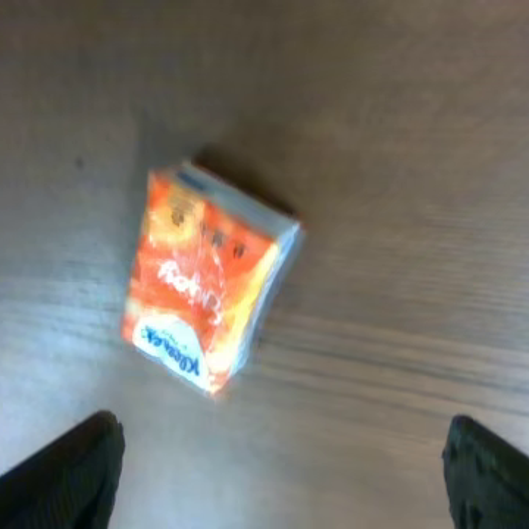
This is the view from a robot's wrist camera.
Question for the scene: gripper goes 40 mm ahead in its facing direction — is the packet at 218,241 still beyond it? Answer yes or no.
Yes

Is the target, the packet at 218,241, left or right of where the fingers are?
Left

How much up or down, in tool terms, separates the jaws' aim from the packet at 218,241 (mm)?
13 mm up

